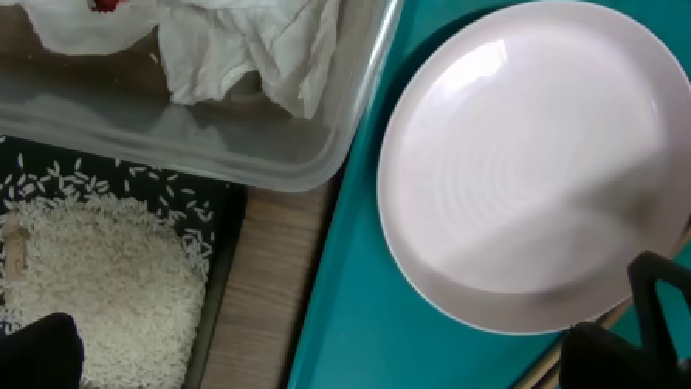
Depth to the spot at (510, 152), please. Give it in cm. Leave out the unit.
29

Using depth, how far is the spot at (61, 126) from the spot at (412, 378)? Give it in cm. Leave out the unit.
25

Say how far the spot at (10, 64) is from the spot at (510, 152). Give it in cm. Leave out the unit.
27

depth from camera for the spot at (635, 37)
Give it in cm. Leave out the unit.
27

